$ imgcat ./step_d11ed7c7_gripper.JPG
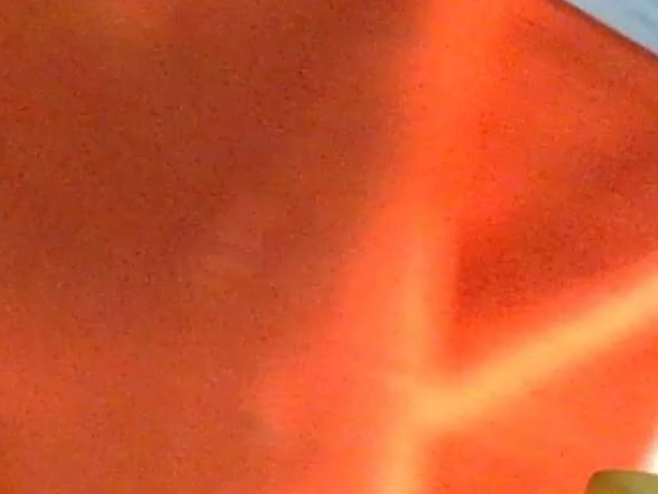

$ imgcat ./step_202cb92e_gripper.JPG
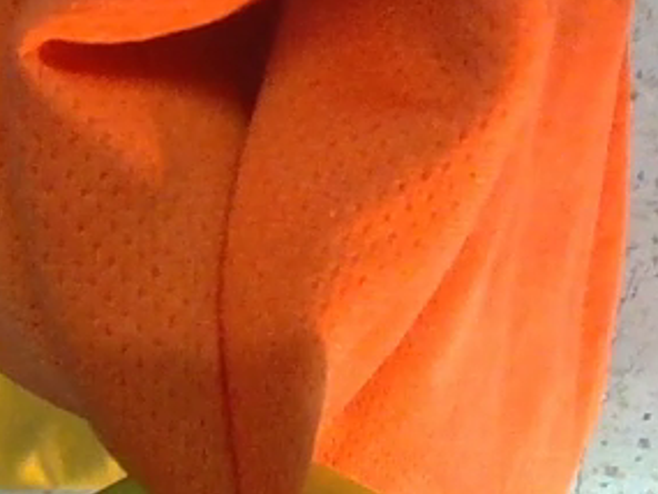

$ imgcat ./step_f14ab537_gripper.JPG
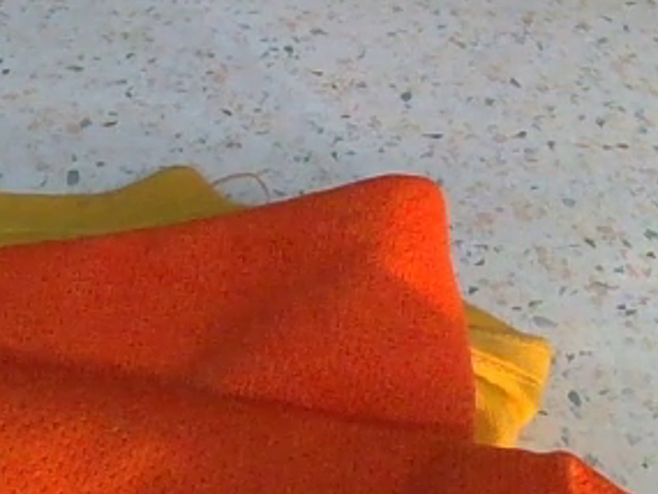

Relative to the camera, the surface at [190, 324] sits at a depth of 15.5 cm.
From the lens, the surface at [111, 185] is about 21.8 cm away.
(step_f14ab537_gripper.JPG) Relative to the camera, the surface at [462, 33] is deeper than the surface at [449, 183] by 4.2 cm.
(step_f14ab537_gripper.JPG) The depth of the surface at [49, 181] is 21.7 cm.
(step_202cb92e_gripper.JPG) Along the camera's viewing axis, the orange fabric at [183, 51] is 6.8 cm out.
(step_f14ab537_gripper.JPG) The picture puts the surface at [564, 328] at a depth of 21.0 cm.
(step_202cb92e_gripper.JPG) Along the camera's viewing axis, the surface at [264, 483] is 6.8 cm out.
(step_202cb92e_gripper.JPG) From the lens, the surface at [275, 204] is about 6.7 cm away.
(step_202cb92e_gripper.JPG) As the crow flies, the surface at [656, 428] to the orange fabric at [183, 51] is 27.7 cm.
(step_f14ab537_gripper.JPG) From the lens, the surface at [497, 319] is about 19.6 cm away.
